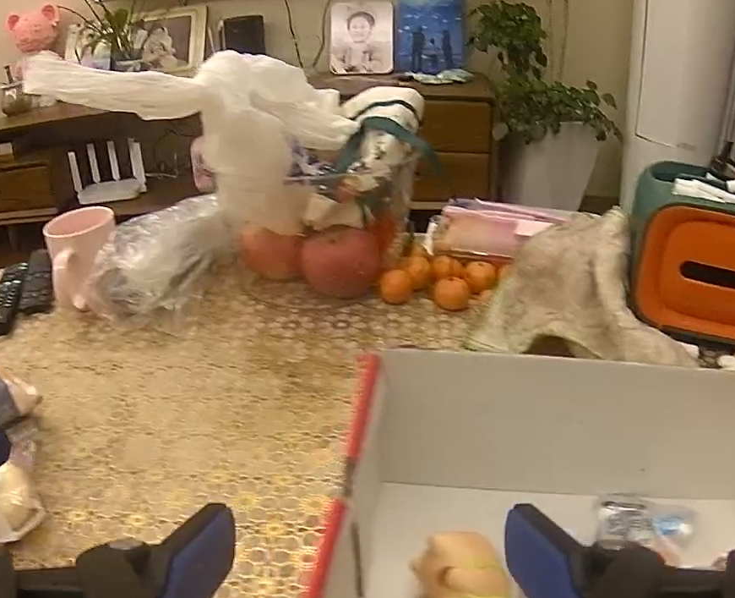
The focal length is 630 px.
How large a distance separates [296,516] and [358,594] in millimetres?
81

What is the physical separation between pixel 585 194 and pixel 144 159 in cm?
140.7

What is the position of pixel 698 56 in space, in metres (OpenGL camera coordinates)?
(0.832, 0.641, -1.362)

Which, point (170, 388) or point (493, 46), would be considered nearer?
point (170, 388)

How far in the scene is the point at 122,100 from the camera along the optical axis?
468 millimetres

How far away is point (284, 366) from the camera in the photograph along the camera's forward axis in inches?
21.44

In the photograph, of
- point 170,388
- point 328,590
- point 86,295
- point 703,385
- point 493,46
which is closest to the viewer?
point 328,590

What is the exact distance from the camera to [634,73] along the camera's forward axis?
5.100 feet

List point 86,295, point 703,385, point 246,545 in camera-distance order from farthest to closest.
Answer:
point 86,295 → point 246,545 → point 703,385

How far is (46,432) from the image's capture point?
0.469m

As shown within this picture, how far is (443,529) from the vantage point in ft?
1.239

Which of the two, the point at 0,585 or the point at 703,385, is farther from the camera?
the point at 703,385

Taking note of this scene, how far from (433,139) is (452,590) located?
4.899 feet

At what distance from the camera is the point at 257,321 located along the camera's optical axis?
61.2cm

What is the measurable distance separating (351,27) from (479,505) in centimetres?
177.0

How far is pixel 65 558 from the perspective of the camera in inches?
14.02

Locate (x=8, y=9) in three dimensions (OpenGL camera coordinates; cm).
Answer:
(-128.8, 108.5, -184.0)

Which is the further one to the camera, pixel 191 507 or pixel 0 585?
pixel 191 507

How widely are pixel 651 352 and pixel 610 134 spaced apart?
4.436ft

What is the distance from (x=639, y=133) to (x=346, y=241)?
1.299 metres

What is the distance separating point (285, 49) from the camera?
1918 mm

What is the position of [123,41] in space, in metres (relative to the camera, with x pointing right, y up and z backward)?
(-0.771, 0.839, -1.787)

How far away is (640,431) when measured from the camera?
0.362 m
